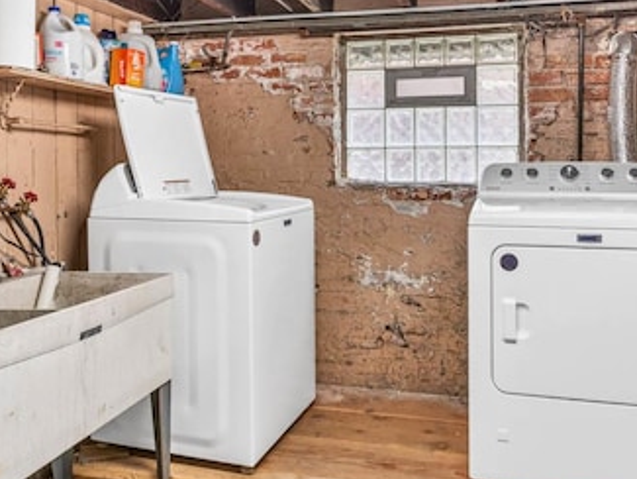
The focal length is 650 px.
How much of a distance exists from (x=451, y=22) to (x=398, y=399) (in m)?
1.93

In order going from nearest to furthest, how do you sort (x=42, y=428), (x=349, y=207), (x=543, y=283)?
(x=42, y=428) < (x=543, y=283) < (x=349, y=207)

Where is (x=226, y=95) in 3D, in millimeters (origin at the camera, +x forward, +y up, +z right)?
(3580, 795, -509)

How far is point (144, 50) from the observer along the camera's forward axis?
318 cm

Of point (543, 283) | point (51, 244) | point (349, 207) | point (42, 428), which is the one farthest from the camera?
point (349, 207)

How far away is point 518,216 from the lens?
237 centimetres

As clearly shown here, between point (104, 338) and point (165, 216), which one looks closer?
point (104, 338)

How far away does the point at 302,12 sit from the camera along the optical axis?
141 inches

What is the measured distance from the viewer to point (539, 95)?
3.20 meters

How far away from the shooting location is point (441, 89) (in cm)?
334

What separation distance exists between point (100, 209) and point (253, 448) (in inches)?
46.1

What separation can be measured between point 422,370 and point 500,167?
1149mm

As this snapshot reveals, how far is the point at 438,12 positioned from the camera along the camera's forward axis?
3.22 m

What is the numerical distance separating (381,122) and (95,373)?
2.05 metres

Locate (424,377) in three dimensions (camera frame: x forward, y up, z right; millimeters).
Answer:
(3435, -721, 552)

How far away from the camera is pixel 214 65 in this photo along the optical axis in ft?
11.7

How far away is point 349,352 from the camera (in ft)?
11.6

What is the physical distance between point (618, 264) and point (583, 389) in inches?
18.2

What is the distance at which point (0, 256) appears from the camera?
8.48 feet

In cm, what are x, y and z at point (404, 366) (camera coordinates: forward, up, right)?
(346, -66, 45)

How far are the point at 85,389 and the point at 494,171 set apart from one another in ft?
6.42

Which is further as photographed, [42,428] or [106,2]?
[106,2]

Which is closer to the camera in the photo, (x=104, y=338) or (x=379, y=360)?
(x=104, y=338)
